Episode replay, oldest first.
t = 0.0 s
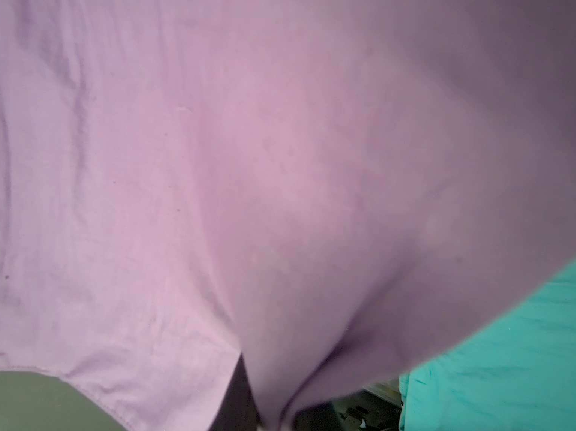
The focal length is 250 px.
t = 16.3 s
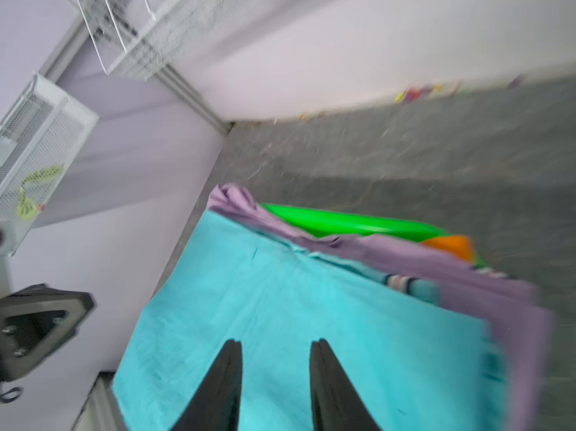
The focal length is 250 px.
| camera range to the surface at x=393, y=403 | 141 mm. |
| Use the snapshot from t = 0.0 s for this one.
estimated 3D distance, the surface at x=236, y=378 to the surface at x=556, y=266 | 261 mm. |
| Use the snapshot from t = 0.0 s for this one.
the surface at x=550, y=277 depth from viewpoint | 211 mm. |
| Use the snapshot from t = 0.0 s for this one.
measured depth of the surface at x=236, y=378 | 69 mm. |
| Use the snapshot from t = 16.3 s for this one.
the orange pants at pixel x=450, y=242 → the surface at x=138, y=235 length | 677 mm. |
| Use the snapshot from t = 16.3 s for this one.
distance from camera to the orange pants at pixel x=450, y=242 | 191 mm. |
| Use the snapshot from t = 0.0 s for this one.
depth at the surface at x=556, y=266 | 210 mm. |
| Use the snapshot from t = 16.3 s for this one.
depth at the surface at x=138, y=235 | 633 mm. |
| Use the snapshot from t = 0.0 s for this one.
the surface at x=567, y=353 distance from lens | 226 mm. |
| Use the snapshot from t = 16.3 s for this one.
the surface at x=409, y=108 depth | 395 mm. |
